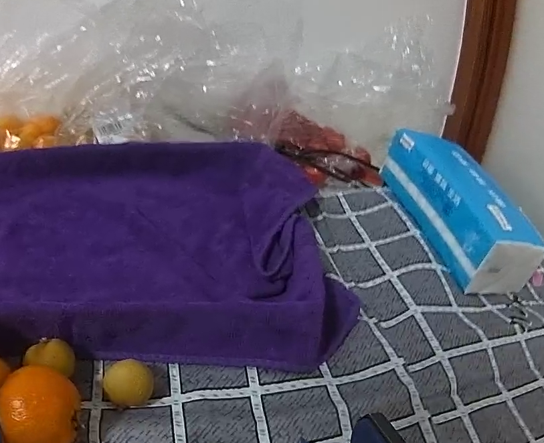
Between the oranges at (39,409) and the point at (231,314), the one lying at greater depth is the point at (231,314).
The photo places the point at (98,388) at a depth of nineteen centimetres.
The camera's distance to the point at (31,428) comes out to thirteen centimetres.
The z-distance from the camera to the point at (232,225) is thirty-two centimetres.
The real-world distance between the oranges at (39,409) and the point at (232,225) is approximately twenty centimetres.
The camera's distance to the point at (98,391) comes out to nineteen centimetres.
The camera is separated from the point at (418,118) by fifty-one centimetres.
